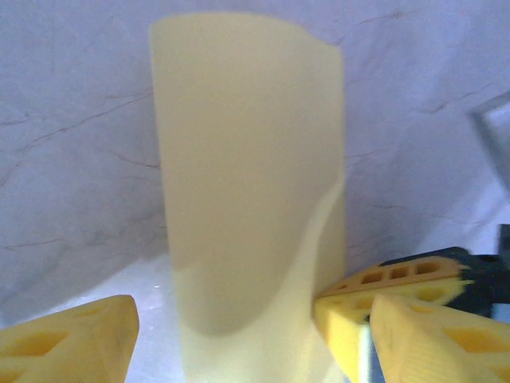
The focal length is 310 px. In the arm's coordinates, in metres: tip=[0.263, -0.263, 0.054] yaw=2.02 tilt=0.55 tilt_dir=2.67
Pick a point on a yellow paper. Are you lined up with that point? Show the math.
Yellow paper: pixel (249, 95)
Where the gripper would land: (213, 270)
Gap right in the picture: about 0.015 m
Gap up in the picture: about 0.068 m
Picture right, in the arm's axes = (cos(yaw), sin(yaw)) = (cos(2.02), sin(2.02)) = (-0.434, 0.901)
Picture up, in the arm's axes = (-sin(yaw), cos(yaw)) = (-0.901, -0.434)
Move = gap right * picture right + gap up * picture up = 0.015 * (-0.434, 0.901) + 0.068 * (-0.901, -0.434) = (-0.068, -0.016) m
Target = tip + move = (0.263, -0.263) + (-0.068, -0.016) = (0.195, -0.279) m
Length of the move = sqrt((-0.068)^2 + (-0.016)^2) = 0.070 m
Lined up (within 0.02 m)? 0.070 >= 0.02, so no
